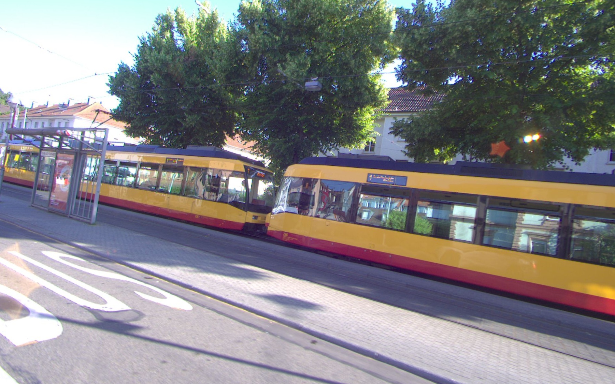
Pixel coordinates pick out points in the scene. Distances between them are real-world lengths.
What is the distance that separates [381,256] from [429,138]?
284 inches

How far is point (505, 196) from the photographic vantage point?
8.47 metres

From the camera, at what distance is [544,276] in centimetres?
778

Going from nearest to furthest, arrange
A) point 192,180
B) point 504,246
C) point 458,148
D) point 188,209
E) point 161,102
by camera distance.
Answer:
point 504,246
point 458,148
point 188,209
point 192,180
point 161,102

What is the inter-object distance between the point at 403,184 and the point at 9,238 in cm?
955

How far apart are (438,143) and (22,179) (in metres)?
27.0

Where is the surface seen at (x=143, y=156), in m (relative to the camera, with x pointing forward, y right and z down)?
(16.68, -8.02, -1.66)

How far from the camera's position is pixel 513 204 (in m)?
10.3

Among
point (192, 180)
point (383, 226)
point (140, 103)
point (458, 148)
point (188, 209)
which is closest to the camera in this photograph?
point (383, 226)

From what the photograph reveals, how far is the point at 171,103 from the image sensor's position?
2271 centimetres

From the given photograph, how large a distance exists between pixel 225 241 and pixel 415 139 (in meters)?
9.42

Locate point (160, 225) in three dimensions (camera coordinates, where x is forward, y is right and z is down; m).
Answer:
(13.05, -5.67, 1.24)

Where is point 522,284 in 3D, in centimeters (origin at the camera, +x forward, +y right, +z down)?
(799, 520, 216)

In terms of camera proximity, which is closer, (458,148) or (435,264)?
(435,264)

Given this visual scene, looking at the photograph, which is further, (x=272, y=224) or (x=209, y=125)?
(x=209, y=125)

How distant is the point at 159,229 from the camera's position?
12.0 m

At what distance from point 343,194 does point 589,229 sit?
306 inches

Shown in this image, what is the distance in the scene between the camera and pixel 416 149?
680 inches

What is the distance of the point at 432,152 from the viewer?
52.3ft

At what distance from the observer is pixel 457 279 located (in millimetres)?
8706

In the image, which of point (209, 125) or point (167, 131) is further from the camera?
point (167, 131)

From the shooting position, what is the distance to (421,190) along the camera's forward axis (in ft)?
31.6

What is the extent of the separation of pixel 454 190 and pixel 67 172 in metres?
11.7
